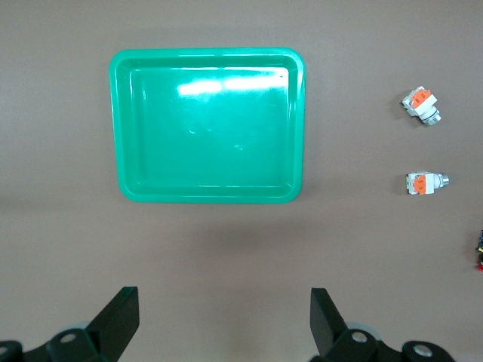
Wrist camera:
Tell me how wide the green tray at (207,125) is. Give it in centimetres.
Roughly 33.1 cm.
